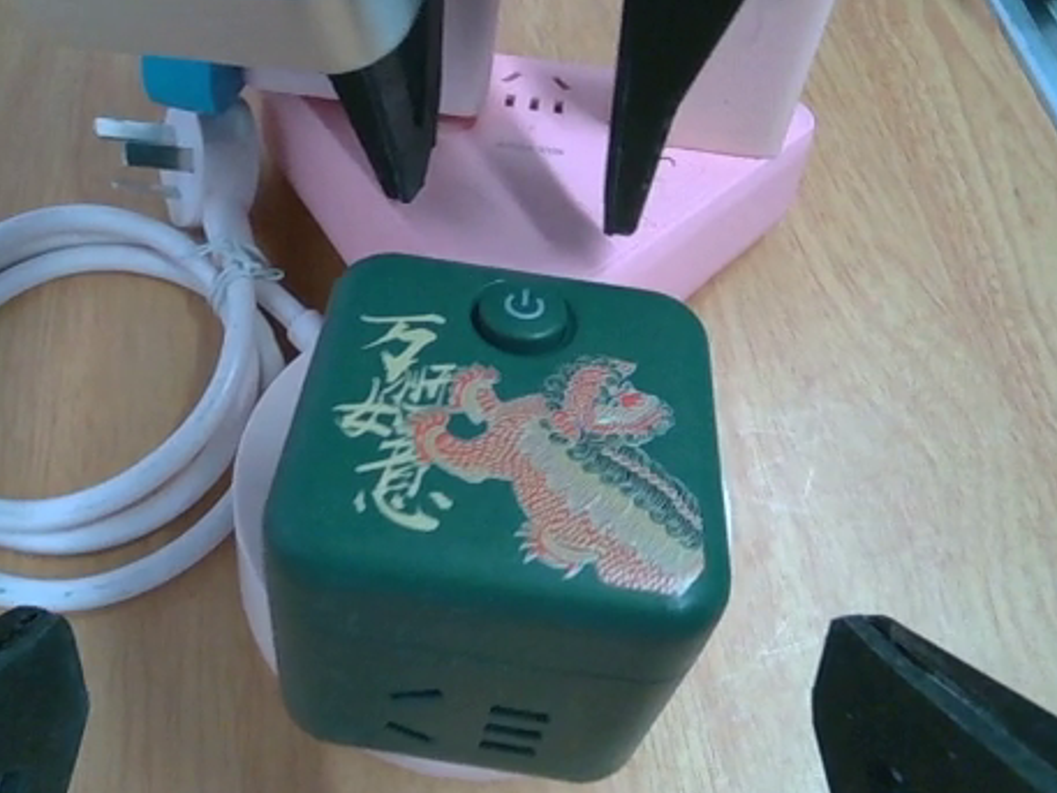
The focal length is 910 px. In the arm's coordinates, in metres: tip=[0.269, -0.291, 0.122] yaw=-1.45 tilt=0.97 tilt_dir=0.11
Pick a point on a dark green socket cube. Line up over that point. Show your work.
Dark green socket cube: pixel (496, 514)
Spot straight below the gripper: (449, 699)
Error right in the picture ≈ 0.005 m
Error up in the picture ≈ 0.018 m
Picture right, in the arm's axes = (cos(yaw), sin(yaw)) = (cos(-1.45), sin(-1.45)) = (0.121, -0.993)
Picture up, in the arm's axes = (-sin(yaw), cos(yaw)) = (0.993, 0.121)
Move = error right · picture right + error up · picture up = 0.005 · (0.121, -0.993) + 0.018 · (0.993, 0.121) = (0.018, -0.003) m
Target = tip + move = (0.269, -0.291) + (0.018, -0.003) = (0.287, -0.294) m
Distance to move = √(0.018² + (-0.003)²) = 0.018 m
Lined up before the move (within 0.02 m)? 0.018 < 0.02, so yes
